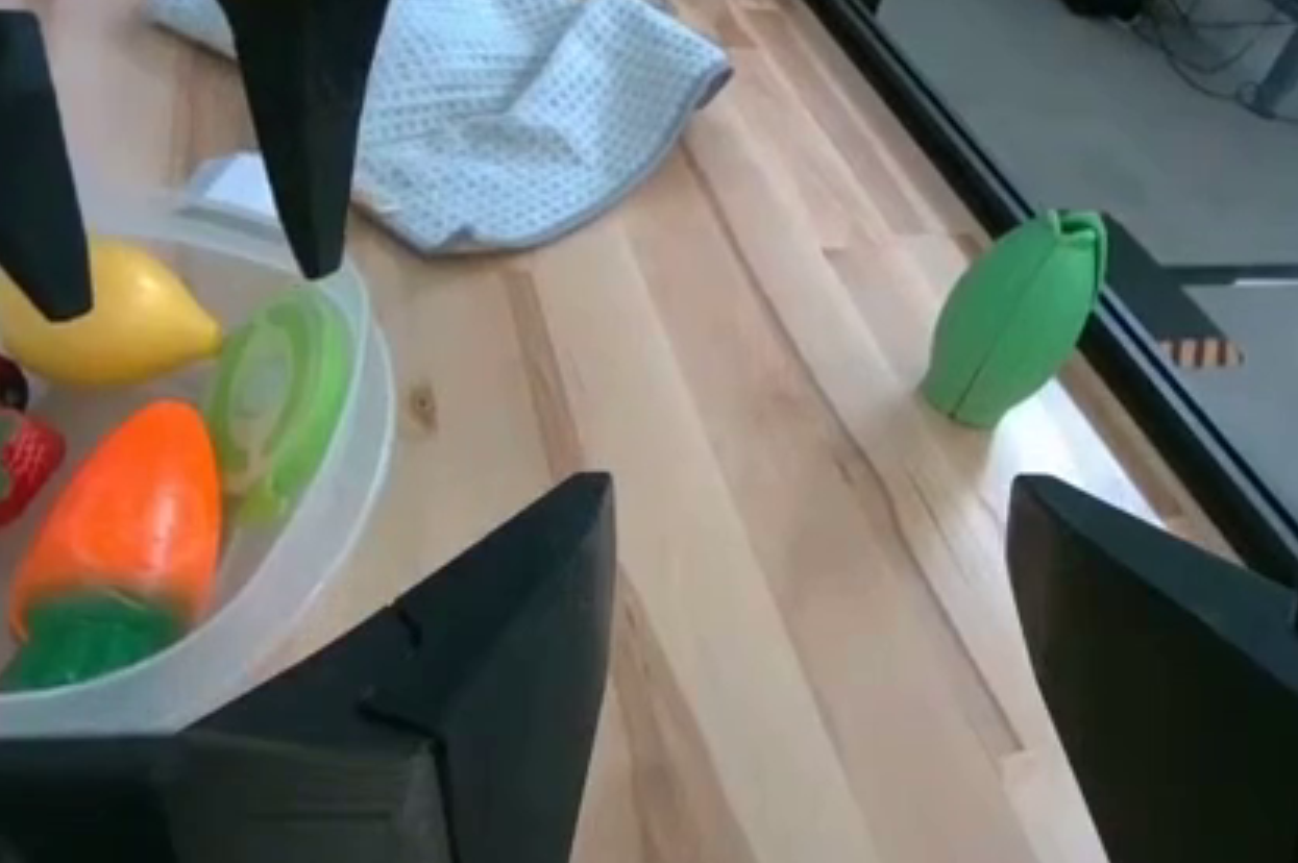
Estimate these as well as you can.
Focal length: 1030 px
- Swiping on a touchscreen showing this image from the small green lime-like fruit near [1030, 286] straight over to the yellow lemon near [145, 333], would the swipe go right or left?
A. left B. right
- A
- To keep a tool well away from the yellow lemon, on which side of the small green lime-like fruit near [1030, 286] should it wait, right or left in the image?
A. right B. left
- A
- If this photo were printed as a transparency, would the carrot appear on the left or right when viewed face-up?
A. left B. right
- A
- From which side should air be blown at the carrot to move it away from the photo's middle, right or left?
A. right B. left
- A
- In a camera coordinate system whose z axis points into the scene, would the small green lime-like fruit near [1030, 286] sit at a lower z than the carrot?
A. no B. yes
- A
